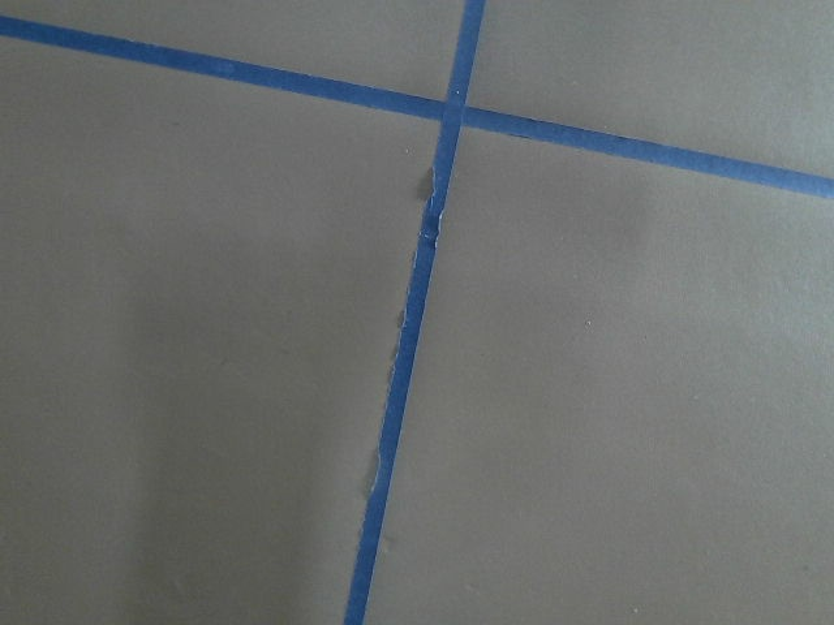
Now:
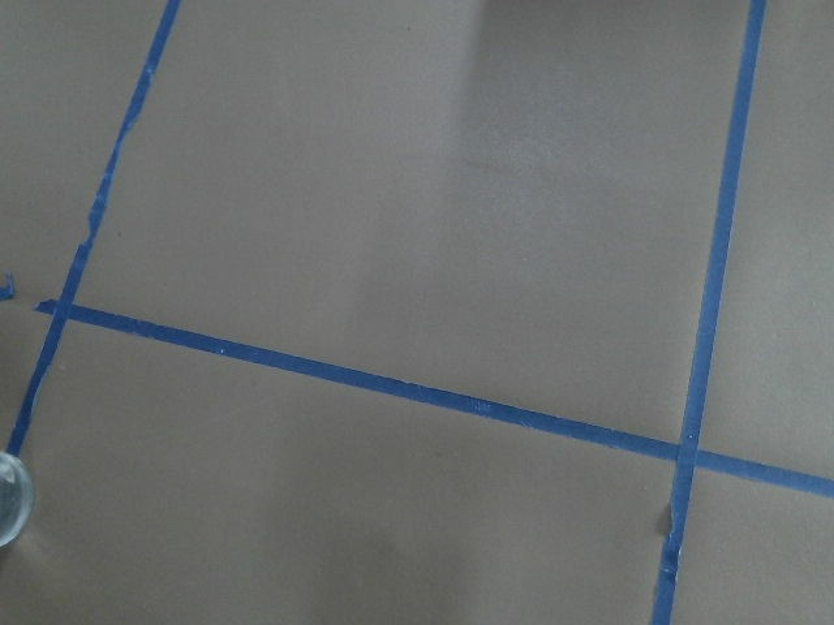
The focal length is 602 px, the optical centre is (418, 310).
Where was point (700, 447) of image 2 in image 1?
[468, 103]
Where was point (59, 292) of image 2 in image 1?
out of view
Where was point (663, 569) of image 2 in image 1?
[423, 235]
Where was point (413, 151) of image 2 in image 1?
out of view
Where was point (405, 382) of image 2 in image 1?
[132, 41]
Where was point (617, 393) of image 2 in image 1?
[377, 47]
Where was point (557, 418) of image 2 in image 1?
[309, 77]
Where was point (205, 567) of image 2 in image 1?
out of view
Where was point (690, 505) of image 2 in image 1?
[453, 168]
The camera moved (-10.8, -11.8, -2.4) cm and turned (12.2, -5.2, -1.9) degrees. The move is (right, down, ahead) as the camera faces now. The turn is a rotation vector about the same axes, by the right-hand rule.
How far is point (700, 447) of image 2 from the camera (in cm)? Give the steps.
Match in image 1: (468, 103)
Lens distortion: small
Corrected for the turn = (468, 103) rotated by (-12.2, 5.2, 1.9) degrees = (525, 240)
Shift in y = 240 − 447 = -207 px
Pixels from centre = 240 − 310 = -70 px
Depth = (focal length × move down − pixels from centre × move ahead) / shift = (602 × (-11.8) − (-70) × (-2.4)) / (-207) = (-7103.6 − 168) / (-207) = -7271.6 / (-207) = 35.1 cm
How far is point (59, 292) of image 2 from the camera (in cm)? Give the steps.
Match in image 1: out of view, so can't triangulate
Depth ≈ 40.0 cm
